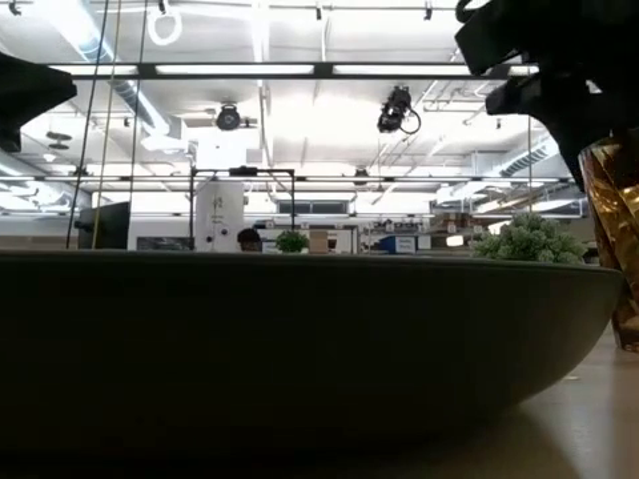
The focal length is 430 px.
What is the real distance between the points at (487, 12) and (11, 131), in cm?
43.4
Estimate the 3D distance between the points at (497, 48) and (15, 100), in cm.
42.2
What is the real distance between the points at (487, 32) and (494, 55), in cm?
1.4
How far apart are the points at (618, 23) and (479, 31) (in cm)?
7.6
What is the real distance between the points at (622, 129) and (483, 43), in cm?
9.5
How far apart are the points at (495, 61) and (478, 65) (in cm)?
1.8
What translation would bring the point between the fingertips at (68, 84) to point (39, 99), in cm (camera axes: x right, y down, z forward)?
-3.0, 1.4, 0.3
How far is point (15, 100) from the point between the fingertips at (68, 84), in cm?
5.5
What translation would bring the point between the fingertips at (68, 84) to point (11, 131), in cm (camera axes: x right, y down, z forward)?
-6.5, 4.2, 1.4
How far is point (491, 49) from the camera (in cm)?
26.8
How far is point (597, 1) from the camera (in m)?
0.253
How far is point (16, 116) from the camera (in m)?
0.424
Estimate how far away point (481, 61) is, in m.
0.282
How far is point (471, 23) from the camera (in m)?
0.274
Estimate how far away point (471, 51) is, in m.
0.286
